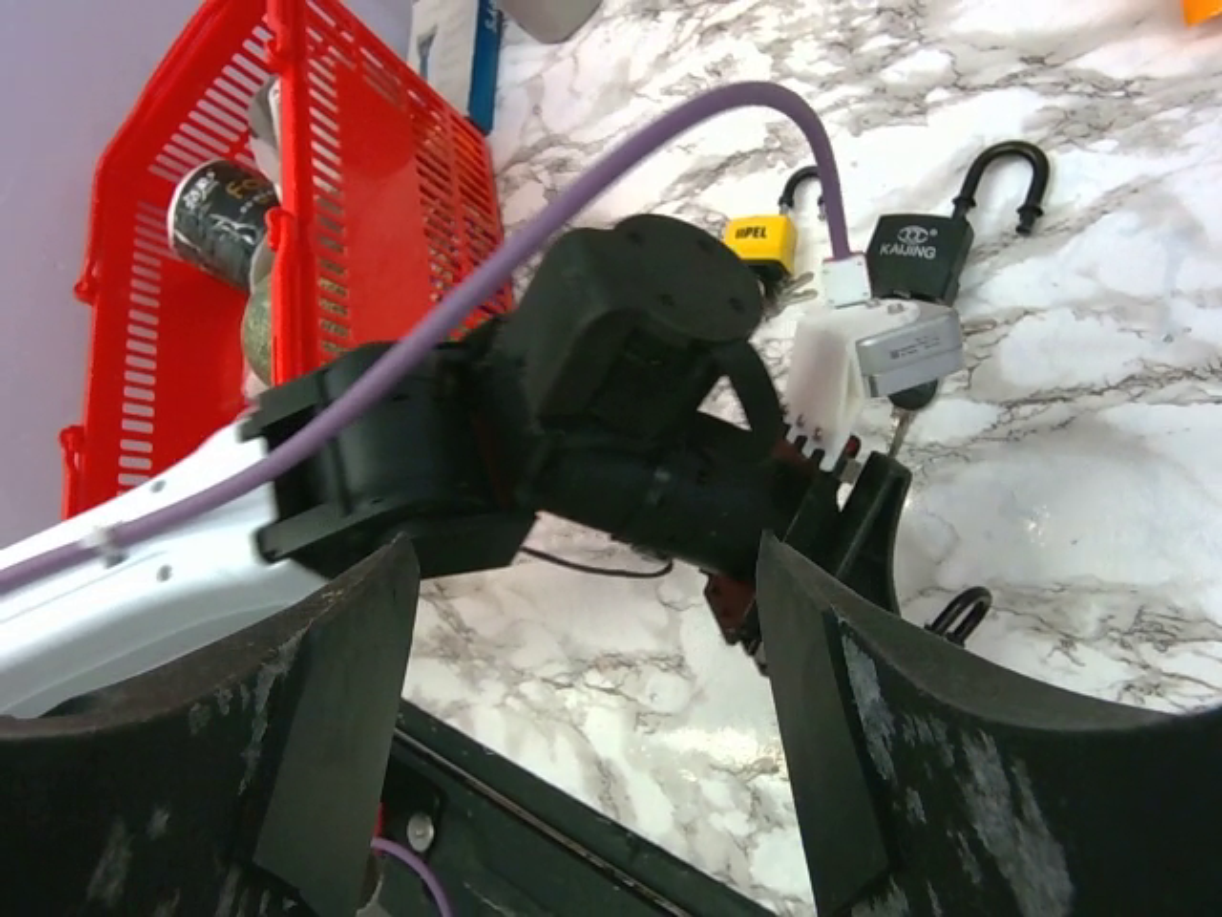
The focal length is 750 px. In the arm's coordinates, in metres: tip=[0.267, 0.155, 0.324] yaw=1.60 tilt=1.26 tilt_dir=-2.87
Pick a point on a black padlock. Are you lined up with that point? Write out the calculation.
Black padlock: at (919, 253)
Where the gripper would land if lowered vertically: (976, 639)
Offset right in the image: about 0.009 m (measured in the arm's xy plane; from this camera angle, the point appears left of the landing spot)
Offset up in the image: about 0.209 m
Image right, in the arm's axes = (cos(yaw), sin(yaw)) = (cos(1.60), sin(1.60)) = (-0.029, 1.000)
Image up, in the arm's axes = (-sin(yaw), cos(yaw)) = (-1.000, -0.029)
Move = offset right * image right + offset up * image up = 0.009 * (-0.029, 1.000) + 0.209 * (-1.000, -0.029) = (-0.209, 0.003) m
New position = tip + move = (0.267, 0.155) + (-0.209, 0.003) = (0.058, 0.158) m
Distance to move = sqrt((-0.209)^2 + 0.003^2) = 0.209 m
Lined up (within 0.02 m)? 0.209 >= 0.02, so no
